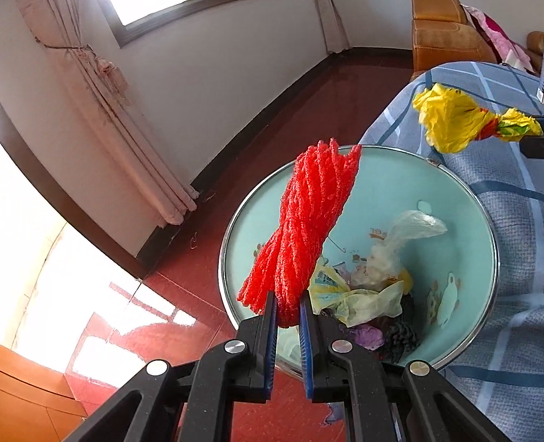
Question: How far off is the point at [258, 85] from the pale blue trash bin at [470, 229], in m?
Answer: ~1.55 m

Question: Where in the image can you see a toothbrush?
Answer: Toothbrush not found

